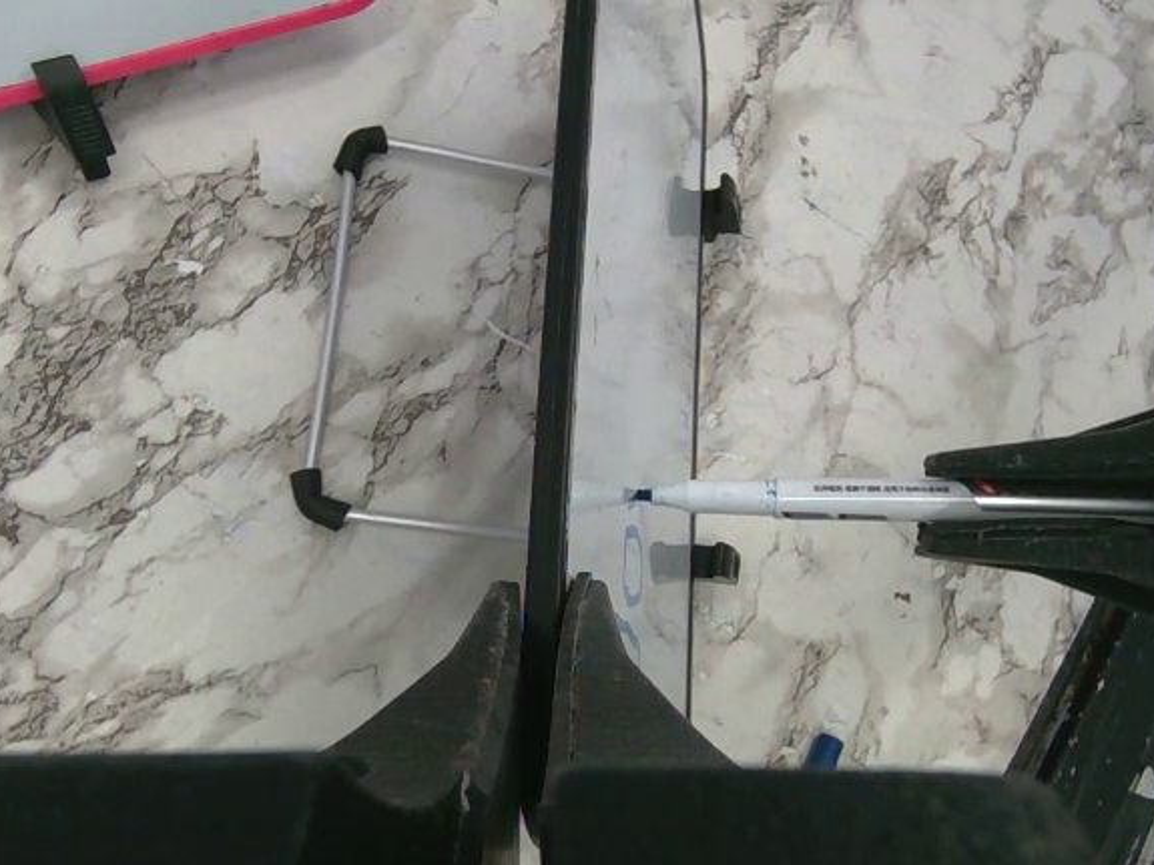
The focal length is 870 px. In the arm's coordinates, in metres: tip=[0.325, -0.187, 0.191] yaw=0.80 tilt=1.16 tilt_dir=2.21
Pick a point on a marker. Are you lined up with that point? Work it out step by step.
Marker: pixel (845, 500)
Spot straight below the gripper: (397, 666)
Offset right in the image: about 0.078 m
Offset up in the image: about 0.029 m
Image right, in the arm's axes = (cos(yaw), sin(yaw)) = (cos(0.80), sin(0.80)) = (0.697, 0.717)
Image up, in the arm's axes = (-sin(yaw), cos(yaw)) = (-0.717, 0.697)
Move = offset right * image right + offset up * image up = 0.078 * (0.697, 0.717) + 0.029 * (-0.717, 0.697) = (0.034, 0.076) m
New position = tip + move = (0.325, -0.187) + (0.034, 0.076) = (0.359, -0.111) m
Length of the move = sqrt(0.034^2 + 0.076^2) = 0.083 m
Lined up (within 0.02 m)? 0.083 >= 0.02, so no
